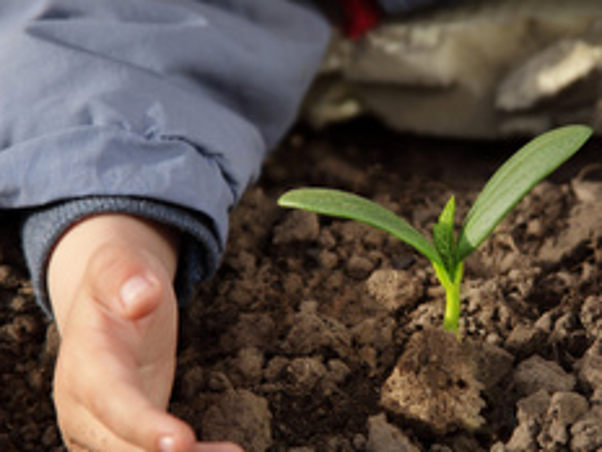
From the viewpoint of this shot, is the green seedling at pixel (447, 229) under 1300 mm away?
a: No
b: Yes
b
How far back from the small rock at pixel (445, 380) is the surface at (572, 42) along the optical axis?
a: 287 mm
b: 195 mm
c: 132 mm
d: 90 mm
b
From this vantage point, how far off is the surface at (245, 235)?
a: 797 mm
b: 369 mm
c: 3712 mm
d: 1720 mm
a
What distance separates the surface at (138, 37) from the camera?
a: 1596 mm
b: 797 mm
b
